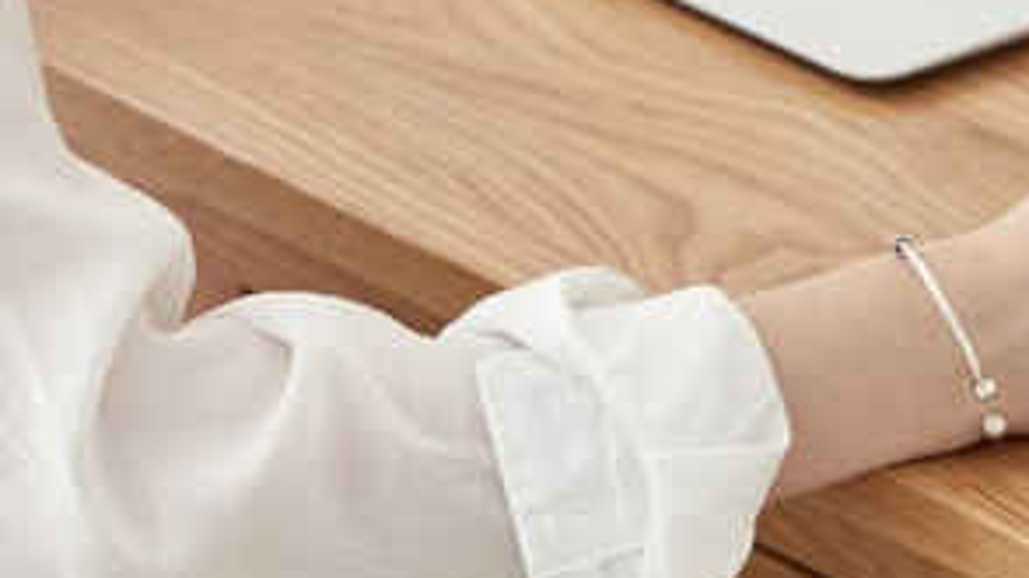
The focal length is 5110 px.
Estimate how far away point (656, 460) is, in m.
1.325
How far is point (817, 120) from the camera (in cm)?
150.6
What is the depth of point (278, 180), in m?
1.479
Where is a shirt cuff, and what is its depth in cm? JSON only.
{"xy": [628, 450], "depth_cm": 133.0}
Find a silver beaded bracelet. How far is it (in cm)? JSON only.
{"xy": [957, 334], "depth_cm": 136.4}
